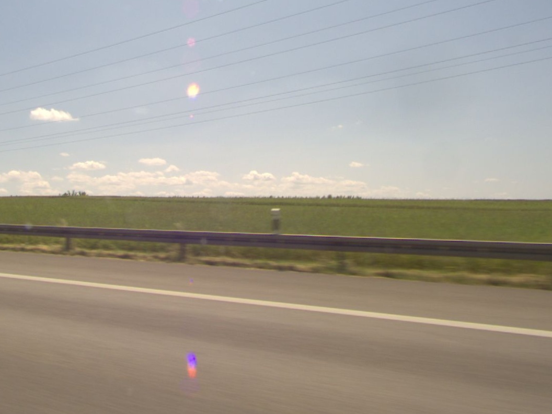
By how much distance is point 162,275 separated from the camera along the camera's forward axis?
10080 millimetres

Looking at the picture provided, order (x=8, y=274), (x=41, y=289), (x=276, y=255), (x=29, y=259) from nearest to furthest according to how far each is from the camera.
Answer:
1. (x=41, y=289)
2. (x=8, y=274)
3. (x=29, y=259)
4. (x=276, y=255)

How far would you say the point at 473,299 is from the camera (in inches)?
333

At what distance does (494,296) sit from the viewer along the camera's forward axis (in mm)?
8801

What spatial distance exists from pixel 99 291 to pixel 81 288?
401 mm

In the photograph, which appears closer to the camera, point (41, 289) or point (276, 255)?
point (41, 289)

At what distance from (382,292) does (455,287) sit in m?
1.60

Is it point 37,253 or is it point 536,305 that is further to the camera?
point 37,253

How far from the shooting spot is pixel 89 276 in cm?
967

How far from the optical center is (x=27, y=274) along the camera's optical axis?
968 centimetres

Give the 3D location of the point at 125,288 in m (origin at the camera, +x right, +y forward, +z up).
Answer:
(-2.59, 8.53, -1.34)

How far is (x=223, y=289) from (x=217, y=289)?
12 cm

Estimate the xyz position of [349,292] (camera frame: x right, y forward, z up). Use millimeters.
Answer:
(1143, 8749, -1341)

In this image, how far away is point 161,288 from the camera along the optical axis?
28.3 feet

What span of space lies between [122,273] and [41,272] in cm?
174

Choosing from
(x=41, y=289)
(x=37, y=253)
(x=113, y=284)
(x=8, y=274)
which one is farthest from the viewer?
(x=37, y=253)

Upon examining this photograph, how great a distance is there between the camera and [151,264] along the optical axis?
11.7 metres

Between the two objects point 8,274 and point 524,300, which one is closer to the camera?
point 524,300

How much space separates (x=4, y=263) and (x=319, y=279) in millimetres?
7245

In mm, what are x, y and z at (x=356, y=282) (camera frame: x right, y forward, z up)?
(1433, 9915, -1327)

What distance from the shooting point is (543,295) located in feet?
29.6

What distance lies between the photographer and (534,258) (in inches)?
394

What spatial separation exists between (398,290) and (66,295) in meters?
5.48
